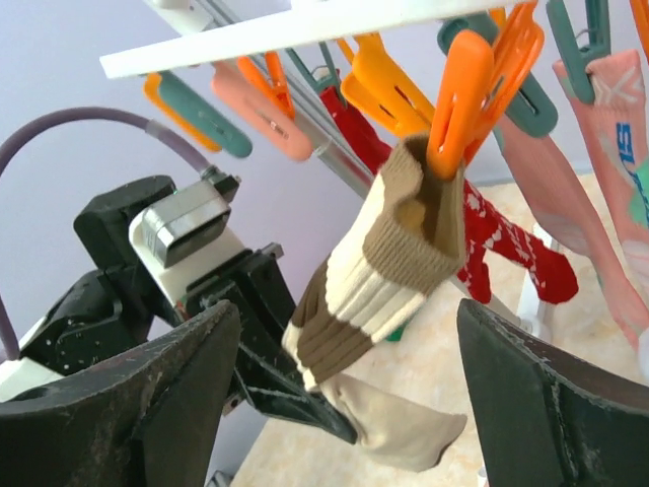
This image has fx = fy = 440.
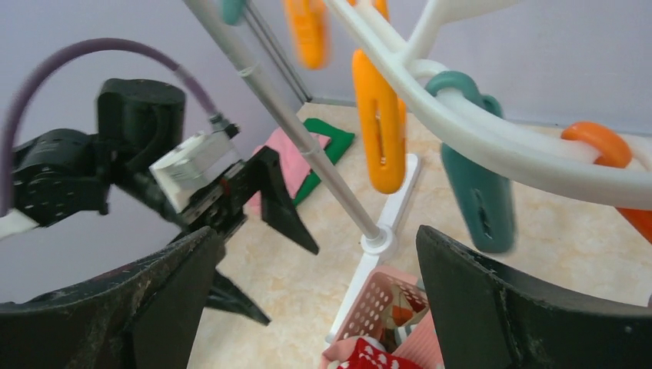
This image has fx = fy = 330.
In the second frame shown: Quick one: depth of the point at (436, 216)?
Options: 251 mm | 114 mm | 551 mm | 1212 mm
551 mm
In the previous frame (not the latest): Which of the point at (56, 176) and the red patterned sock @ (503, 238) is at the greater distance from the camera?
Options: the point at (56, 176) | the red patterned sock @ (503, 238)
the point at (56, 176)
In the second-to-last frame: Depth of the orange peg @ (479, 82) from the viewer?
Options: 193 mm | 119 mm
119 mm
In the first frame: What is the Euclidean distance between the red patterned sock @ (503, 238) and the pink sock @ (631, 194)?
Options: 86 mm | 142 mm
86 mm
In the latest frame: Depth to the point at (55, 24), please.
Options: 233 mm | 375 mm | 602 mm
602 mm
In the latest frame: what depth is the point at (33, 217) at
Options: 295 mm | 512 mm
295 mm
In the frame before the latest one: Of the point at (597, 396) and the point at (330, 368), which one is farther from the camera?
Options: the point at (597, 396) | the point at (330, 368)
the point at (330, 368)
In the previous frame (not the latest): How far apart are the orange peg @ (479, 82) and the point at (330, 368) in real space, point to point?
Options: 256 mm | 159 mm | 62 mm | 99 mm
159 mm
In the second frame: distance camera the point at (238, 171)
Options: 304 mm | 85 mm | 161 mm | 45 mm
304 mm
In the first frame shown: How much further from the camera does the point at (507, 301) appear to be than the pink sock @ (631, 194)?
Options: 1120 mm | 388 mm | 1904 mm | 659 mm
388 mm
